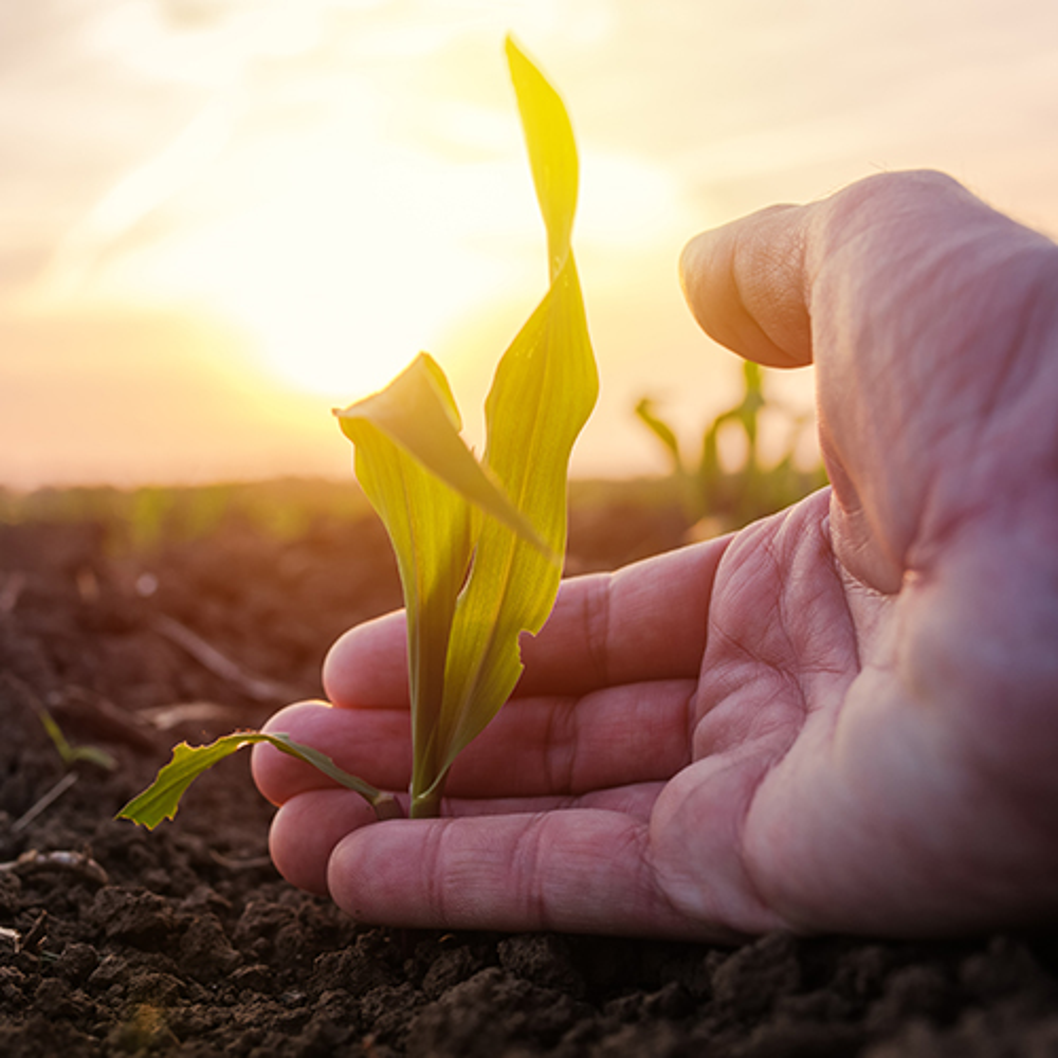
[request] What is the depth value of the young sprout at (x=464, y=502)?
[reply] about 24.5 cm
